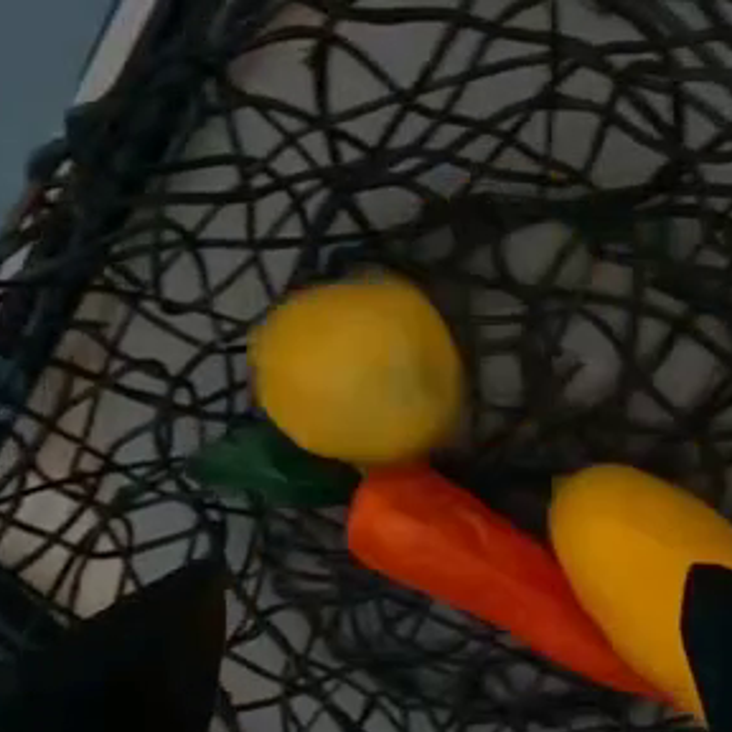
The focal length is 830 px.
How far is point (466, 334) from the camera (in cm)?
29.4
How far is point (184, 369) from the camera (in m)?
0.32
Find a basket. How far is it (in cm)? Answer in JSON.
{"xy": [593, 153], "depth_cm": 26.6}
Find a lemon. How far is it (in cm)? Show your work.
Position in the image: (357, 369)
Edges: (335, 282), (378, 463)
Apparent size = √((378 − 335)² + (463 − 282)²) = 186 px
Actual size ≈ 5.8 cm
Distance = focal length × actual size ÷ apparent size = 830 × 5.8 ÷ 186 = 25.9 cm
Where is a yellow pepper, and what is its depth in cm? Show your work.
Position in the image: (657, 565)
Edges: (602, 632), (711, 508)
Apparent size = √((711 − 602)² + (632 − 508)²) = 165 px
Actual size ≈ 5.0 cm
Distance = focal length × actual size ÷ apparent size = 830 × 5.0 ÷ 165 = 25.2 cm
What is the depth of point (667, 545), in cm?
24.1
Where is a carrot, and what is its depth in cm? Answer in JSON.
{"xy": [471, 565], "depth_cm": 27.8}
